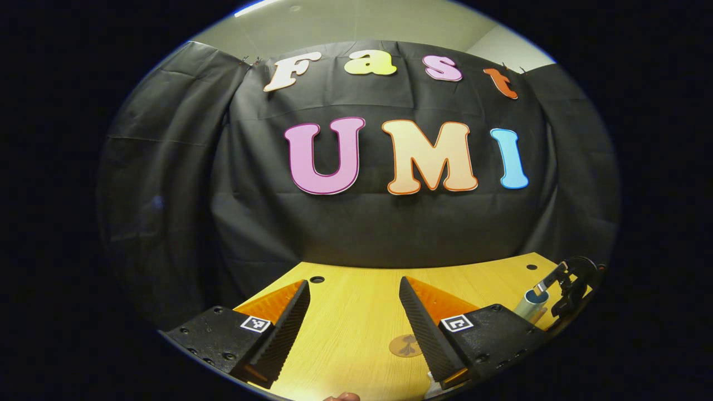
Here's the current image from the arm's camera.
- Need depth of the wooden desktop located at x=356, y=311 from the camera. [mm]
= 377
- What distance separates pixel x=483, y=283 from the camera in mm?
= 405
- Give me the depth of pixel x=348, y=178. [mm]
= 606
- Please report the distance between the lens and pixel x=445, y=264. [mm]
= 610
